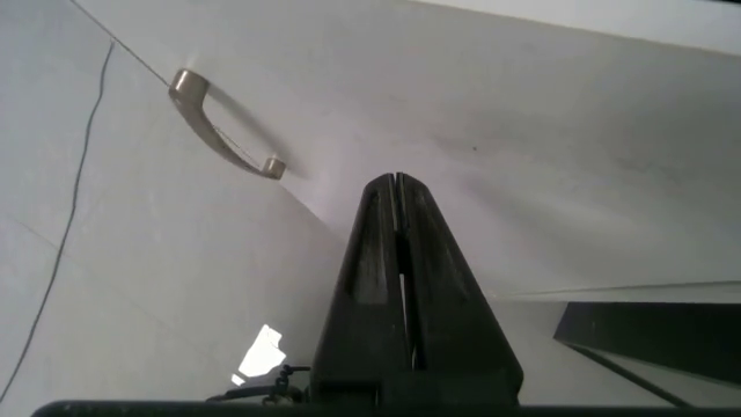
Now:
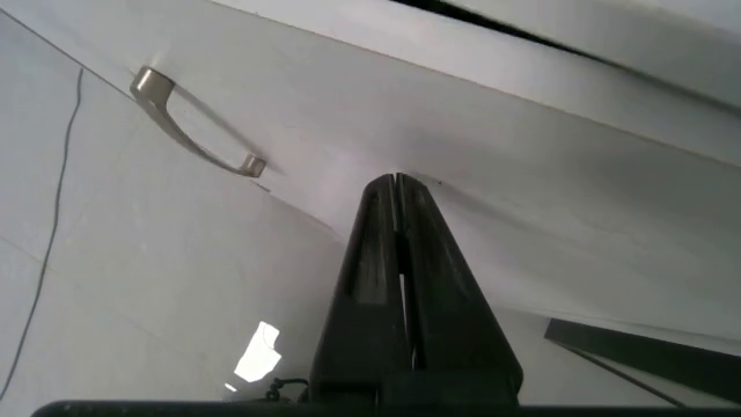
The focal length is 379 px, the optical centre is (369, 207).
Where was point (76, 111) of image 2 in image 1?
[99, 104]
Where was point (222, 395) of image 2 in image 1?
[228, 387]
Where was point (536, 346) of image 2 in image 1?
[543, 348]
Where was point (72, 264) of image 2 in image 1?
[87, 252]
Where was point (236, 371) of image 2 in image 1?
[241, 367]
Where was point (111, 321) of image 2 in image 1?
[122, 309]
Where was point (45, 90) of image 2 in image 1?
[70, 83]
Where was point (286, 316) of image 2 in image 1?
[291, 311]
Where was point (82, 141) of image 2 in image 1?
[103, 133]
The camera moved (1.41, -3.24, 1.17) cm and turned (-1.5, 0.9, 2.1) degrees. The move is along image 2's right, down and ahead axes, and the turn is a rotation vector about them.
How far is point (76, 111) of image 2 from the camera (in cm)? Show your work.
Same point in image 1: (99, 104)
Lens distortion: small
Without the rotation = (99, 104) rotated by (1.5, -0.9, -2.1) degrees = (84, 102)
Shift in y = 102 − 111 = -9 px, too small to triangulate
Depth ≈ 118.2 cm
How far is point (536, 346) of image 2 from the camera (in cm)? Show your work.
Same point in image 1: (543, 348)
Lens distortion: small
Without the rotation = (543, 348) rotated by (1.5, -0.9, -2.1) degrees = (539, 330)
Shift in y = 330 − 346 = -16 px
Pixels from centre = 330 − 207 = 123 px
Depth = (focal length × move down − pixels from centre × move ahead) ÷ shift = (379 × (-3.24) − 123 × 1.17) ÷ (-16) = (-1227.96 − 143.91) ÷ (-16) = -1371.87 ÷ (-16) = 85.7 cm
